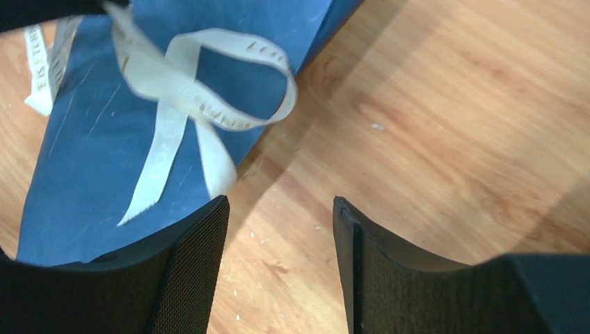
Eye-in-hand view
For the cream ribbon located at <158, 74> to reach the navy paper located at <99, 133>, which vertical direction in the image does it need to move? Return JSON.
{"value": "down"}
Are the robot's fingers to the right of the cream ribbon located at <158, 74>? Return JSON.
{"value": true}
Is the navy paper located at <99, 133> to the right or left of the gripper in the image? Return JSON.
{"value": "left"}
